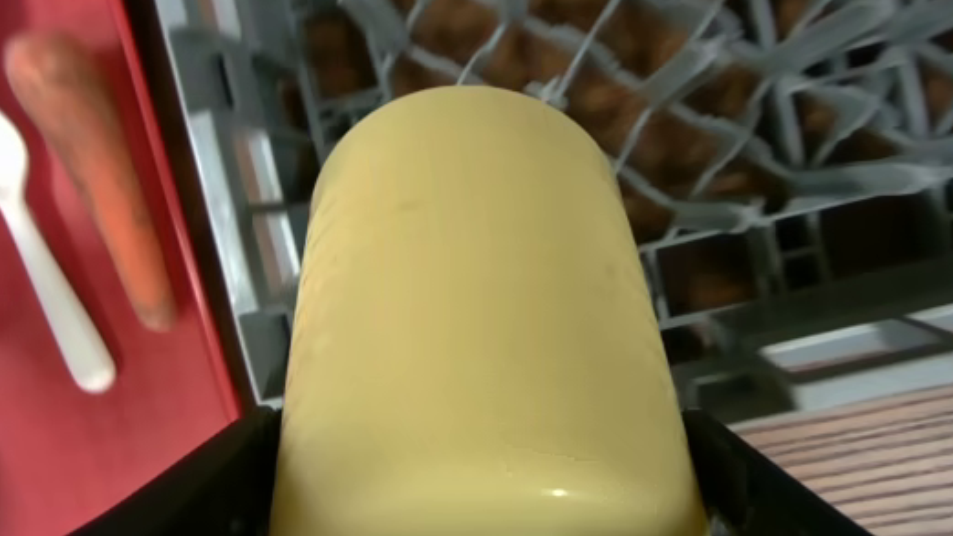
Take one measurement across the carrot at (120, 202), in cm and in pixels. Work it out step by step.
Actual span ≈ 13.7 cm
Opposite edges: (31, 34), (175, 307)
Span in the image = √((175 - 31)² + (307 - 34)²) = 309 px
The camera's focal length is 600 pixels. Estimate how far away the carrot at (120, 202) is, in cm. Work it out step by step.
Depth = focal length · actual span / span in the image = 600 · 13.7 / 309 = 26.6 cm
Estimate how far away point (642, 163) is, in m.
0.269
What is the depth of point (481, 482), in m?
0.065
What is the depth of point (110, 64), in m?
0.290
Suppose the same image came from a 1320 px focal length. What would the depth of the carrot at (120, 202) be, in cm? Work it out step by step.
Depth = focal length · actual span / span in the image = 1320 · 13.7 / 309 = 58.5 cm
